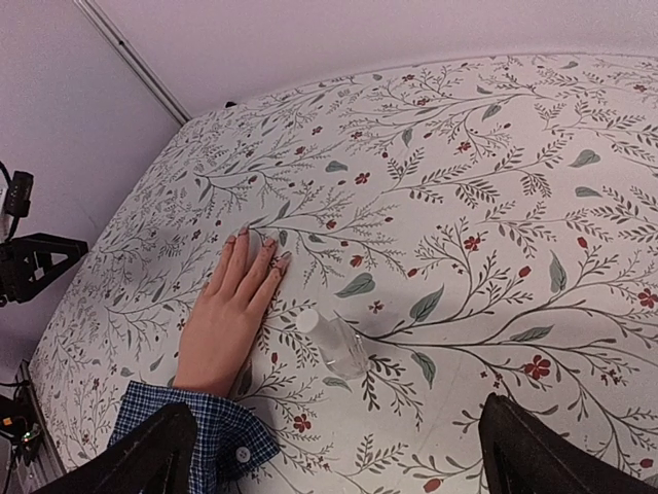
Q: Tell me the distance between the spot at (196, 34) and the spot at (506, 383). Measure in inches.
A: 29.5 inches
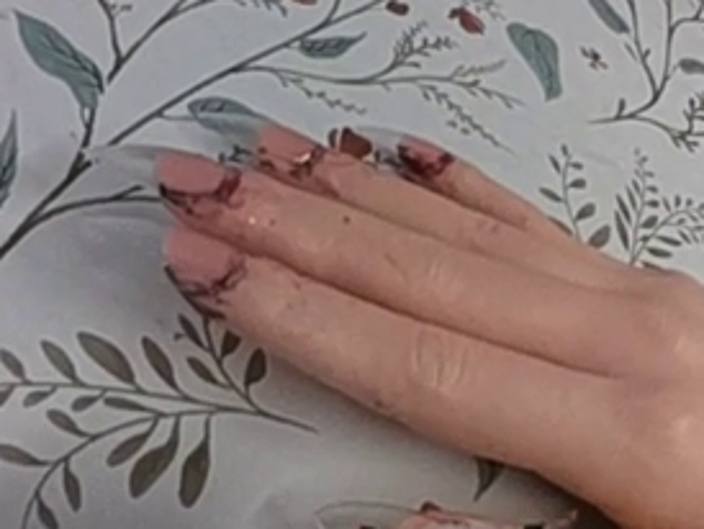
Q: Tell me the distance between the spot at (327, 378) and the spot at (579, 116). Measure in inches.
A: 5.5 inches
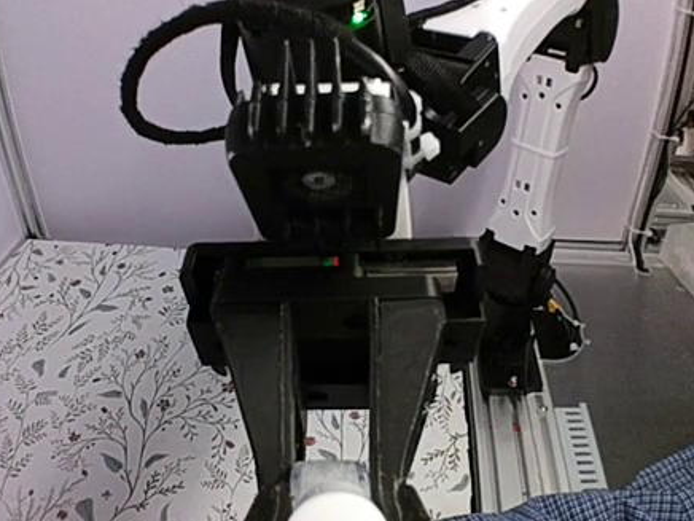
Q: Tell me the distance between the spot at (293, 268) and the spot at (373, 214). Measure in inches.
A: 2.0 inches
